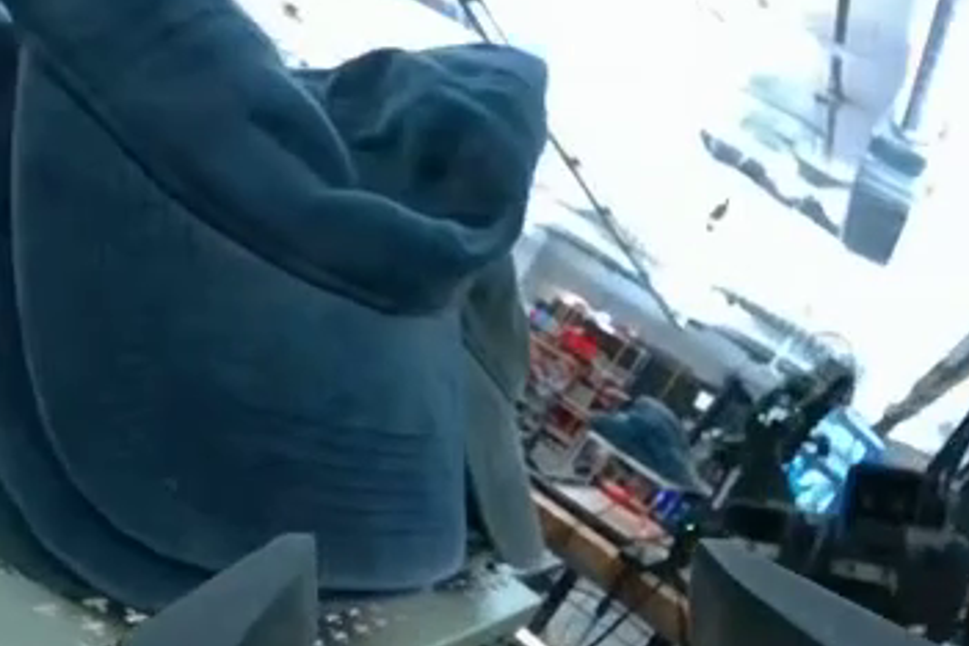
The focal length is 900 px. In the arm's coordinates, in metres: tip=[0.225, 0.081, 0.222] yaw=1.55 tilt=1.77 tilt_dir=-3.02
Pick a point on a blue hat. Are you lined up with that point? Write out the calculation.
Blue hat: at (186, 294)
Where the gripper would land if lowered straight down: below the picture
Offset right in the picture: about -0.090 m
Offset up in the picture: about 0.145 m
Picture right, in the arm's axes = (cos(yaw), sin(yaw)) = (cos(1.55), sin(1.55)) = (0.021, 1.000)
Picture up, in the arm's axes = (-sin(yaw), cos(yaw)) = (-1.000, 0.021)
Move = offset right * picture right + offset up * picture up = -0.090 * (0.021, 1.000) + 0.145 * (-1.000, 0.021) = (-0.147, -0.087) m
Target = tip + move = (0.225, 0.081) + (-0.147, -0.087) = (0.078, -0.006) m
Distance to move = sqrt((-0.147)^2 + (-0.087)^2) = 0.171 m
Lined up (within 0.02 m)? 0.171 >= 0.02, so no
